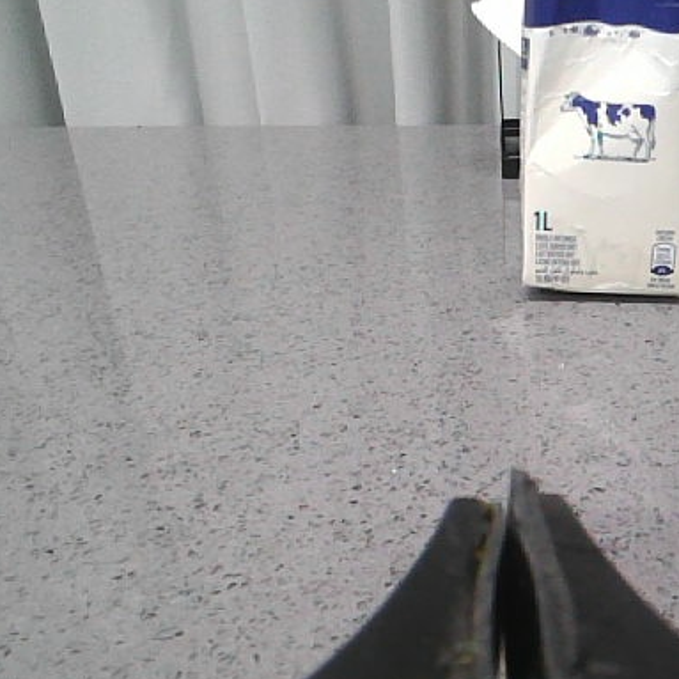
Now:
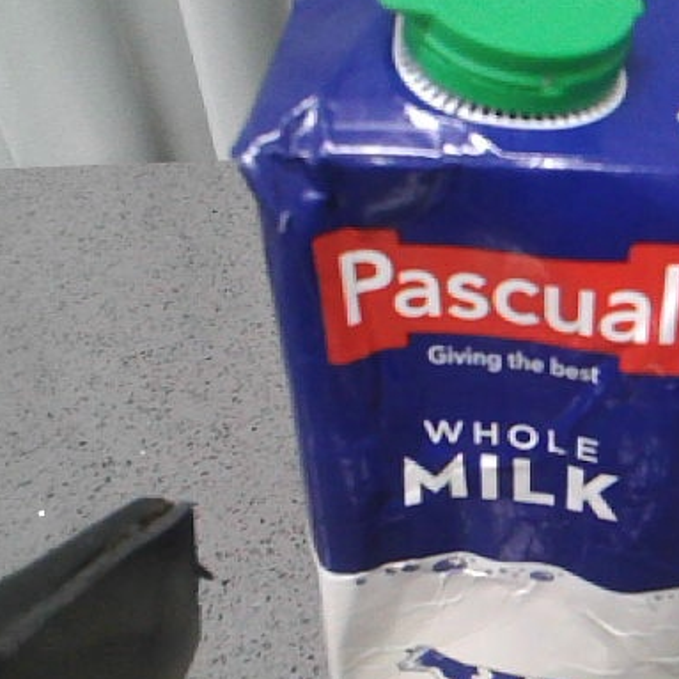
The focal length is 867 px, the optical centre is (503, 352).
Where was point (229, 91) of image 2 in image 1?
[414, 75]
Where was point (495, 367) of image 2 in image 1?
out of view
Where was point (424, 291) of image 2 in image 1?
out of view
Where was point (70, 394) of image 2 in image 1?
[321, 192]
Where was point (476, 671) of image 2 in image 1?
[598, 105]
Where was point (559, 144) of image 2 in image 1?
out of view
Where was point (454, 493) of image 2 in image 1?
out of view
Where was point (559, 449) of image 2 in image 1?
out of view
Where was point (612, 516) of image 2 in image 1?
out of view
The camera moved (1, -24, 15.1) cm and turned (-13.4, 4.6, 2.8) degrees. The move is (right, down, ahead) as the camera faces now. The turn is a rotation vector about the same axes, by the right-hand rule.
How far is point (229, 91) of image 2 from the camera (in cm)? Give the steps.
Match in image 1: (414, 75)
Lens distortion: small
Corrected for the turn = (414, 75) rotated by (13.4, -4.6, -2.8) degrees = (308, -170)
Disparity in y = -170 - 91 = -261 px
Pixels from centre = -170 - 352 = -522 px
Depth = (focal length * move down - pixels from centre * move ahead) / disparity = (867 * (-24) - (-522) * 15.1) / (-261) = (-20808 - (-7882.2)) / (-261) = -12925.8 / (-261) = 49.5 cm
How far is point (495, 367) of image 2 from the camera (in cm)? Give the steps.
Match in image 1: out of view, so can't triangulate
Estimated depth: about 12.7 cm
